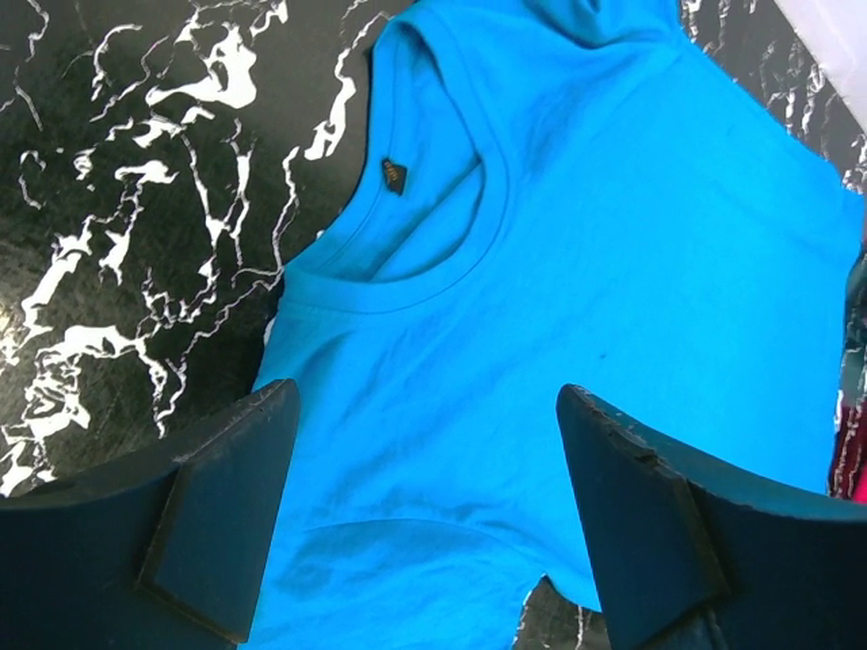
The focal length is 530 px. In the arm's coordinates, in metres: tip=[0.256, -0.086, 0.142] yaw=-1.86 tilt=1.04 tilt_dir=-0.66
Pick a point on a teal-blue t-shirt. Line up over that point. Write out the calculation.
Teal-blue t-shirt: at (610, 226)
Where the gripper would land: (291, 383)
Gap right in the image ≈ 0.228 m
Gap up in the image ≈ 0.113 m
Image right, in the arm's axes = (cos(yaw), sin(yaw)) = (cos(-1.86), sin(-1.86)) = (-0.285, -0.958)
Image up, in the arm's axes = (-sin(yaw), cos(yaw)) = (0.958, -0.285)
Move = gap right × image right + gap up × image up = 0.228 × (-0.285, -0.958) + 0.113 × (0.958, -0.285) = (0.043, -0.251) m
Target = tip + move = (0.256, -0.086) + (0.043, -0.251) = (0.299, -0.337) m
Length of the move = √(0.043² + (-0.251)²) = 0.255 m
Lined up before the move (within 0.02 m)? 0.255 ≥ 0.02, so no
